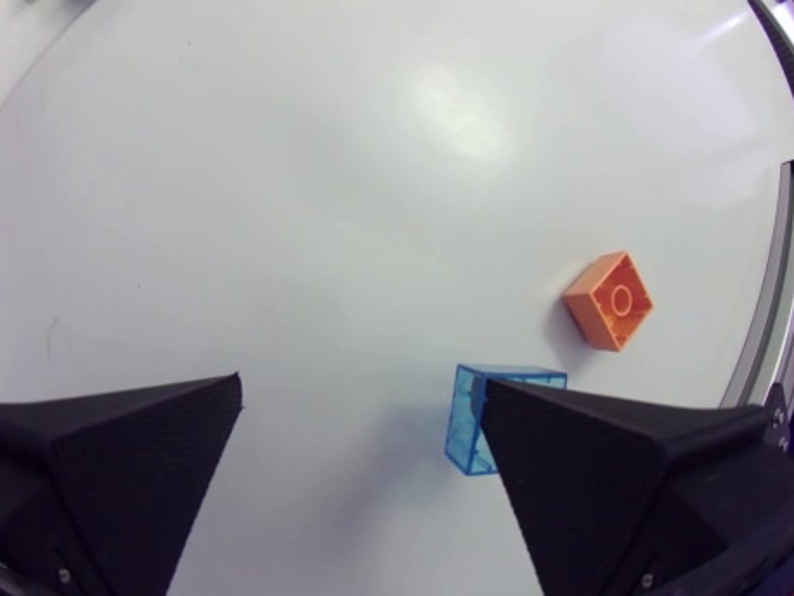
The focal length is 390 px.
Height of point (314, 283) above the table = 0.000m.
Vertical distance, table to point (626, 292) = 0.016m.
